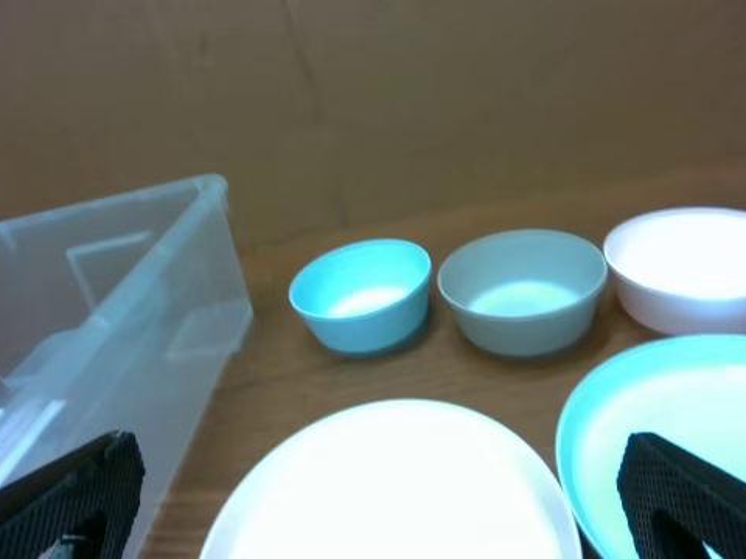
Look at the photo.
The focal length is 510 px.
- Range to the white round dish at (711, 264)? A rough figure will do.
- I'd estimate 39cm.
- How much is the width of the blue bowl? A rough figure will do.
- Approximately 12cm.
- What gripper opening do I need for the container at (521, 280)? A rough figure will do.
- It measures about 11cm.
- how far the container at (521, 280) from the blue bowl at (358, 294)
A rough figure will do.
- 15cm or so.
